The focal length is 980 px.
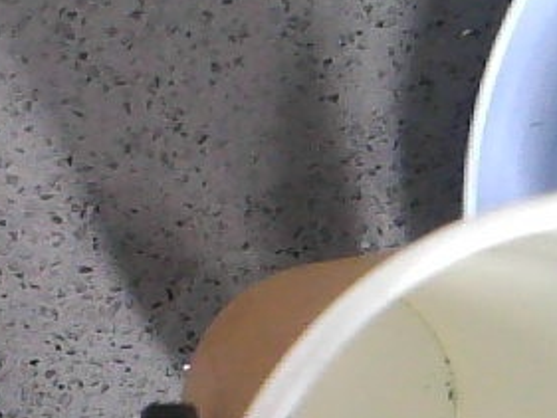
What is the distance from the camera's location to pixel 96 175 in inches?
9.70

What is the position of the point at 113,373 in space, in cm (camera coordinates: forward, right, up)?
(24.7, -4.2, -4.2)

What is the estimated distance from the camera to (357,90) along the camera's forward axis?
25.6 cm

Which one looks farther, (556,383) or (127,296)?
(127,296)

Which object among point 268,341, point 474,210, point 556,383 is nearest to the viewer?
point 268,341

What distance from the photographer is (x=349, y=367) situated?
188 mm

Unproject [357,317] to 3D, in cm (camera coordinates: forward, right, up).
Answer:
(8.5, 0.7, -0.9)

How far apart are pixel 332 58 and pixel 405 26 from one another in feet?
0.068

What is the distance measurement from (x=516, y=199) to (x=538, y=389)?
10.0 cm

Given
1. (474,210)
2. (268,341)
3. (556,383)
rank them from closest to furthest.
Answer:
(268,341), (556,383), (474,210)

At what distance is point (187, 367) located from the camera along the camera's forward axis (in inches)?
9.81

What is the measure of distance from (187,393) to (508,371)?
0.095 metres

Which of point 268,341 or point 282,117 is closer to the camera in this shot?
point 268,341

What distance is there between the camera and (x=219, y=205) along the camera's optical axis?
0.251 m

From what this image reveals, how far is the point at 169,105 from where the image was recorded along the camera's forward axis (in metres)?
0.249

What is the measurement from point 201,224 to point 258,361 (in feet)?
0.498

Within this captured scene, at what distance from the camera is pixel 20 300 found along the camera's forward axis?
244 millimetres

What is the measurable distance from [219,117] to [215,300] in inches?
1.85

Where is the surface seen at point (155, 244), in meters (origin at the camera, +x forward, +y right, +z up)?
(0.249, -0.031, -0.009)

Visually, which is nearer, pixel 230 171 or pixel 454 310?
pixel 454 310

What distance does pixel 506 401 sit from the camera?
0.167 meters

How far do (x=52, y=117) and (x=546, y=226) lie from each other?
0.176 metres

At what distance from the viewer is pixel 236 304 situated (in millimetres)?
244
